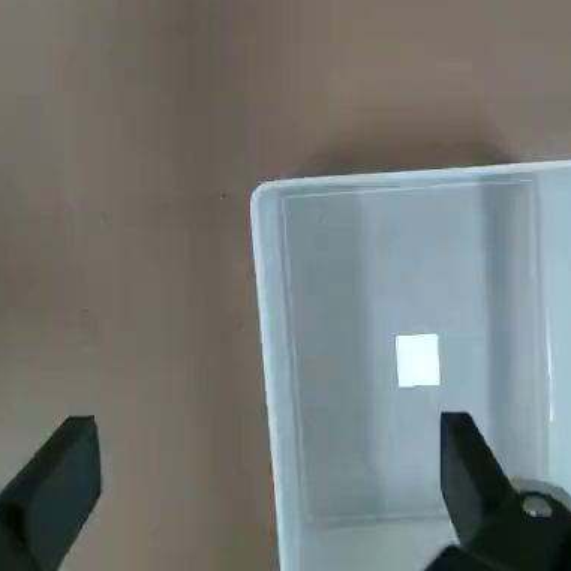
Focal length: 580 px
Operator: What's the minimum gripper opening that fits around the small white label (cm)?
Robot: 3.4 cm
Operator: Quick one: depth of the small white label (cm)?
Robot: 49.3 cm
